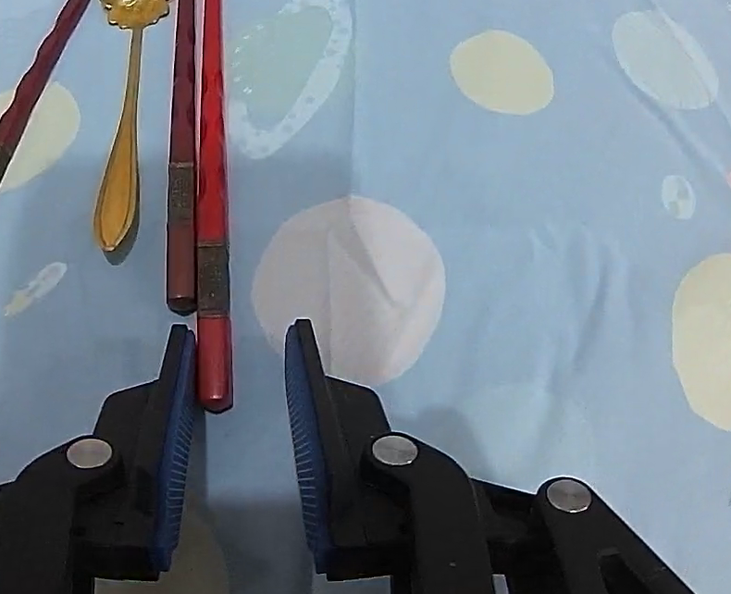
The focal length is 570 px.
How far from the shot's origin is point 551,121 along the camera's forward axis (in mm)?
161

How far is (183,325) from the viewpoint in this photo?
11.7cm

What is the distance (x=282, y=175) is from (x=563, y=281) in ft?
0.26

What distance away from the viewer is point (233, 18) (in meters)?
0.17

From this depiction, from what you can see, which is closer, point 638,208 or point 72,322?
point 72,322

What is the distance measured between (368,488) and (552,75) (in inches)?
5.67

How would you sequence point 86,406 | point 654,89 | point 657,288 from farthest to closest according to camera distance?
1. point 654,89
2. point 657,288
3. point 86,406

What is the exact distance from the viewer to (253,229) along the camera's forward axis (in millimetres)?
142

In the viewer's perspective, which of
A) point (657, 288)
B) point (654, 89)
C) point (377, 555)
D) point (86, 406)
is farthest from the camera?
point (654, 89)

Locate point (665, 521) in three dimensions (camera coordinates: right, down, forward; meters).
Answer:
(0.073, 0.055, 0.116)

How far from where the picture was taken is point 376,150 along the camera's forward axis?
0.503 ft

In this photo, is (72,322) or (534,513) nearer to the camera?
(534,513)

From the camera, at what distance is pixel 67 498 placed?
0.07m

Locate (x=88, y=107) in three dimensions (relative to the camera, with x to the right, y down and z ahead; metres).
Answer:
(-0.085, -0.058, 0.155)

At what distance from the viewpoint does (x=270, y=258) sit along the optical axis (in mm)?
139

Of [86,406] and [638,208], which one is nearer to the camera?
[86,406]

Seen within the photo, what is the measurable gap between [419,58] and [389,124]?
30 millimetres

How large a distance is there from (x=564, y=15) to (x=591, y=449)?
14.7 cm

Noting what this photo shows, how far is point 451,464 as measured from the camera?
82 millimetres

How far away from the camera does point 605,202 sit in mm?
150

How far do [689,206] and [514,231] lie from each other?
0.06 metres

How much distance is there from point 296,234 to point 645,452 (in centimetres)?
10.3

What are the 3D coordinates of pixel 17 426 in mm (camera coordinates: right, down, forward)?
(-79, 34, 115)
